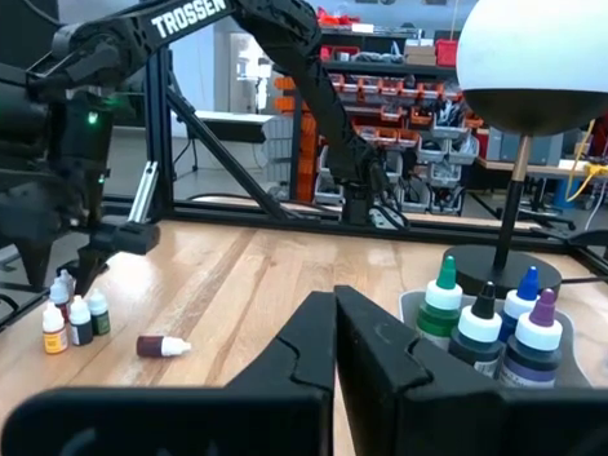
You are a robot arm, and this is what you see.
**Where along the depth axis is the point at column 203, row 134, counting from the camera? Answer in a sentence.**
Its depth is about 0.713 m.

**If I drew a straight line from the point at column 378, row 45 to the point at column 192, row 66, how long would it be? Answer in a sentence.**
It comes to 3.152 m.

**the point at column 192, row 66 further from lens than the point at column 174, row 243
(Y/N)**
Y

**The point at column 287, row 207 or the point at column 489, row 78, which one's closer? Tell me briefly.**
the point at column 489, row 78

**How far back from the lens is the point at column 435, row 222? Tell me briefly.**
Approximately 0.778 m.

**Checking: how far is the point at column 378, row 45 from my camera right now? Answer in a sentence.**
That's 2.312 m.

